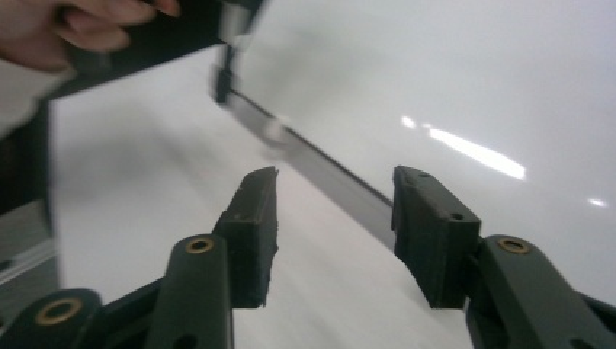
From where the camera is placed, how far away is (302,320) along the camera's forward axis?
17.6 centimetres

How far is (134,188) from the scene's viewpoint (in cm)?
28.1

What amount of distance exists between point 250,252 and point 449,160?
0.139 meters

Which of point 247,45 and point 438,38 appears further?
point 247,45

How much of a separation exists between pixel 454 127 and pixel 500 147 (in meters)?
0.027

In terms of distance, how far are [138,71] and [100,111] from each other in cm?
11.4

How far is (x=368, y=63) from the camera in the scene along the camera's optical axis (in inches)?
8.83

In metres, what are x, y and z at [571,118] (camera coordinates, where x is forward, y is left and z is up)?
(0.142, -0.120, 0.025)

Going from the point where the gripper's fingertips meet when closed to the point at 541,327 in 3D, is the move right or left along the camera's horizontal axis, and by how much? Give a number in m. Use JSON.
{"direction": "right", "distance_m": 0.026}

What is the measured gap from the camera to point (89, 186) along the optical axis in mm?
290

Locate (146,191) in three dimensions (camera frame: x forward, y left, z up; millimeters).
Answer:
(276, 141, -15)

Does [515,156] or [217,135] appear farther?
[217,135]

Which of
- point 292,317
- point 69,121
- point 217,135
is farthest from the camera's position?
point 69,121

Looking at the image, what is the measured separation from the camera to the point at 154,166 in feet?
0.984

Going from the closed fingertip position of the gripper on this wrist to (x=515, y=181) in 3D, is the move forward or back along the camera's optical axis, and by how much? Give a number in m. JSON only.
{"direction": "forward", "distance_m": 0.038}

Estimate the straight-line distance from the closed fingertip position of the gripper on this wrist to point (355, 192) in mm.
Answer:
131

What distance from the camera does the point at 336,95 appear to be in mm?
236

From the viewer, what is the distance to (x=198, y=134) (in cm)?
33.1

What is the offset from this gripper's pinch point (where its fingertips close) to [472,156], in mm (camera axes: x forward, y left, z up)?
(53, -78, 16)

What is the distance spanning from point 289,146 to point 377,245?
11.8 centimetres

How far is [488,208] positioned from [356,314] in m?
0.089

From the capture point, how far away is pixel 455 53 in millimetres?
185

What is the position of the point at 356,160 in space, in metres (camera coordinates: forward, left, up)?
(0.211, -0.033, 0.009)

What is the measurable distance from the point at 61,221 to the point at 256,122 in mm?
192

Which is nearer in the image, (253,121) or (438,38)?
(438,38)

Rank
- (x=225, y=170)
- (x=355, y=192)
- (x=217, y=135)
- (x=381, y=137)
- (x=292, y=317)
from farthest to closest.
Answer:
(x=217, y=135) → (x=225, y=170) → (x=355, y=192) → (x=381, y=137) → (x=292, y=317)

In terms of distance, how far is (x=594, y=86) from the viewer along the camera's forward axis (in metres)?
0.140
